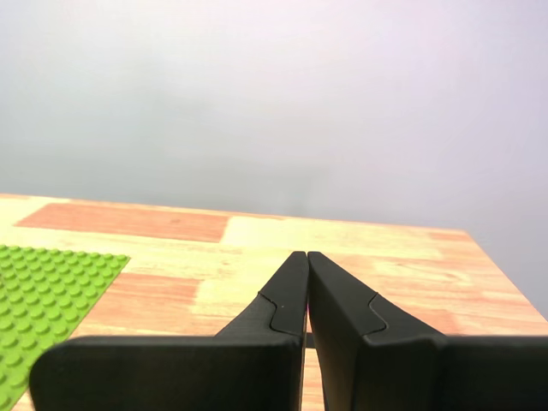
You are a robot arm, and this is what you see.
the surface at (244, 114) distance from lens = 978 mm
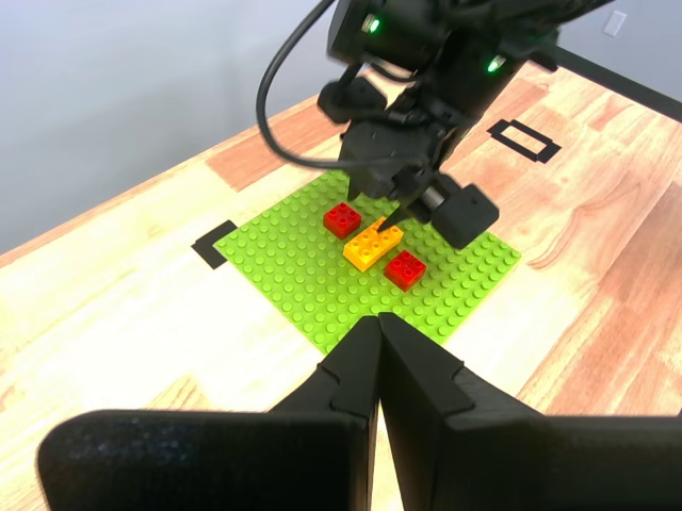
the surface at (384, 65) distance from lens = 310 mm
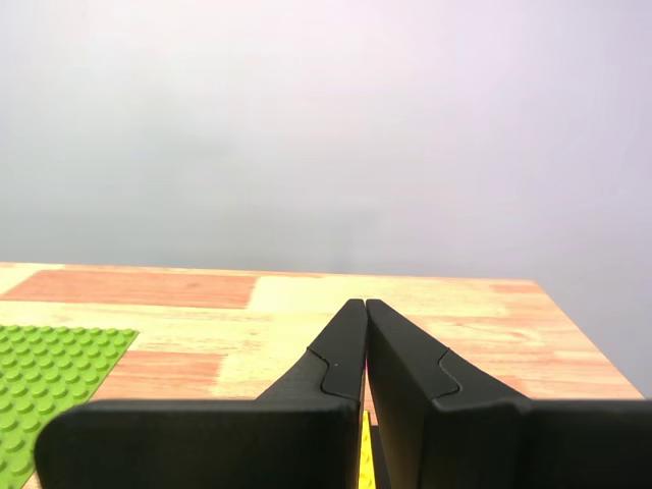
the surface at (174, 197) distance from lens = 1038 mm
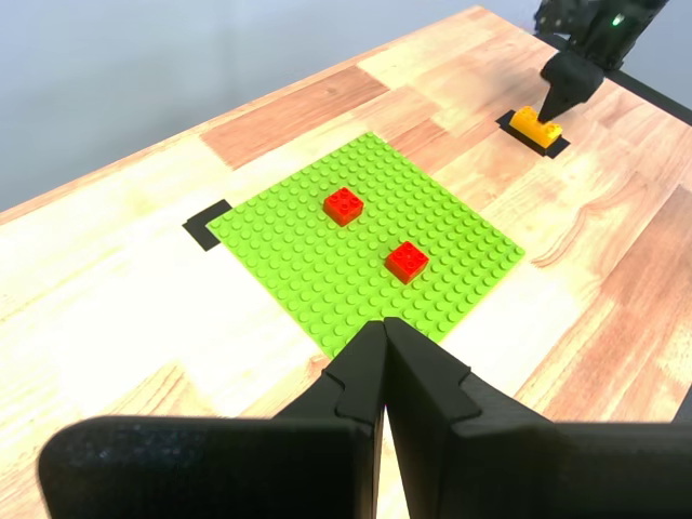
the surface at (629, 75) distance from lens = 2342 mm
